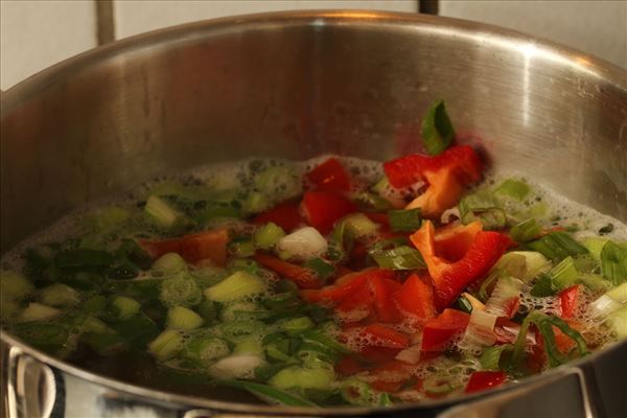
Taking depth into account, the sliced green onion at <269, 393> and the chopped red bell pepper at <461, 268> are 97 millimetres apart.
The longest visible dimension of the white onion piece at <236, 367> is 18 millimetres.
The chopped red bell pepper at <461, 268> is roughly 25 millimetres across.
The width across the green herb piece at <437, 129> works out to 12 millimetres.
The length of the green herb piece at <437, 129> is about 20 millimetres.
